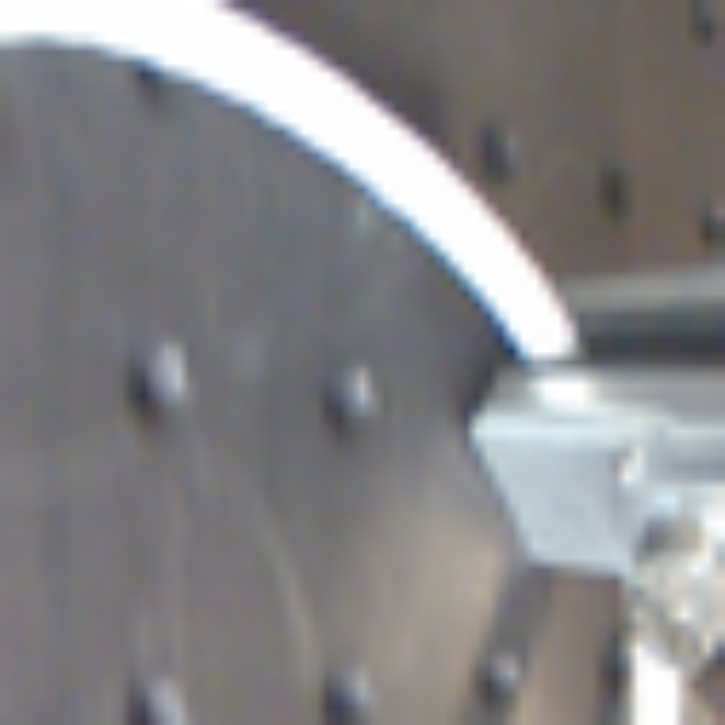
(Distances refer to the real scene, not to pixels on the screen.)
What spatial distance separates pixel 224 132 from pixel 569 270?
5.5cm

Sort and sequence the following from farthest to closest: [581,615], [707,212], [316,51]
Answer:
[707,212] → [581,615] → [316,51]

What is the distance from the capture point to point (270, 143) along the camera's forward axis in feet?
0.418

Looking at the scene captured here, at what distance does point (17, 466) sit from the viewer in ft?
0.352

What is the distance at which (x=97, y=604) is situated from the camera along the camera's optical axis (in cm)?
11.2

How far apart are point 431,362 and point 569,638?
3.6 centimetres

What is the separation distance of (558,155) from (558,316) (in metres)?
0.024

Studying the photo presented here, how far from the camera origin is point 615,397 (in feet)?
0.417

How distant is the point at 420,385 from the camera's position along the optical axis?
14.0cm

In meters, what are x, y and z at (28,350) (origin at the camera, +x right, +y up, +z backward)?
(-0.030, 0.001, -0.108)

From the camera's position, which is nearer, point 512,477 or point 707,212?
point 512,477

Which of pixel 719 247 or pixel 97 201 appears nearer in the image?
pixel 97 201

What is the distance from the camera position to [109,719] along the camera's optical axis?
11.2 cm

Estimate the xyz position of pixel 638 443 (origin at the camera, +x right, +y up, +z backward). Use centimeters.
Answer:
(2.8, -0.6, -12.2)

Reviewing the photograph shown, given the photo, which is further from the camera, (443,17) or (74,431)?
(443,17)

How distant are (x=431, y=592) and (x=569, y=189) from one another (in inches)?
1.81

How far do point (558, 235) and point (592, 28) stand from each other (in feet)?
0.079

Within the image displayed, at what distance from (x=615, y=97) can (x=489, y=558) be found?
0.054m

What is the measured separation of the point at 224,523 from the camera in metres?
0.122

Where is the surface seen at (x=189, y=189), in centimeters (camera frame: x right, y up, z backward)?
(-1.7, 1.3, -12.1)

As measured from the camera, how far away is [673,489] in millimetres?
117

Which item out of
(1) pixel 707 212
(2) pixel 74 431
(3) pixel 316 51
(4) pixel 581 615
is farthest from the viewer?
(1) pixel 707 212

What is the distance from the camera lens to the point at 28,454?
0.354 ft
